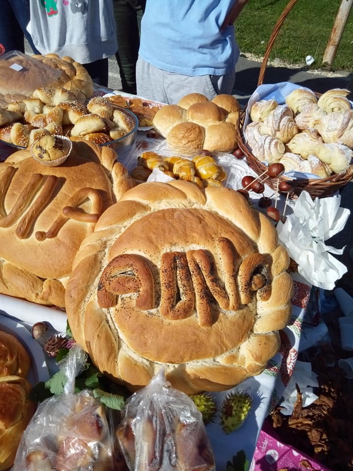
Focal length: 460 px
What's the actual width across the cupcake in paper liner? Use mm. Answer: It measures about 63 millimetres.
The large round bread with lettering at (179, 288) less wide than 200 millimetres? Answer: no
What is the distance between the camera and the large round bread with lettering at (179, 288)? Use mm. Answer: The depth is 604 millimetres.
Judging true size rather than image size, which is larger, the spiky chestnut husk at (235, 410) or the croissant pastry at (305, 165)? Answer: The croissant pastry is bigger.
